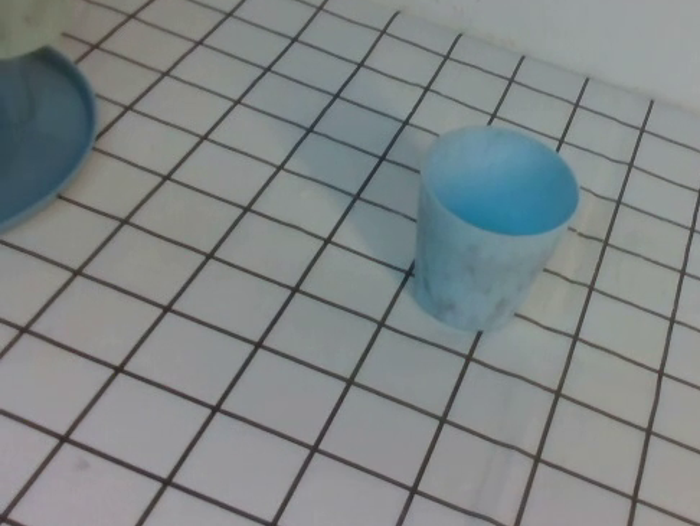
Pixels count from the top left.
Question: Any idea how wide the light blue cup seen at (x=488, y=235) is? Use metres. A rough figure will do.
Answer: 0.07m

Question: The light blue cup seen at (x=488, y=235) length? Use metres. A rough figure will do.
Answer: 0.11m

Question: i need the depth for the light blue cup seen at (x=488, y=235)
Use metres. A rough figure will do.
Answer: 0.39m

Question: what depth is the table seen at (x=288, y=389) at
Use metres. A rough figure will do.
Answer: 0.41m

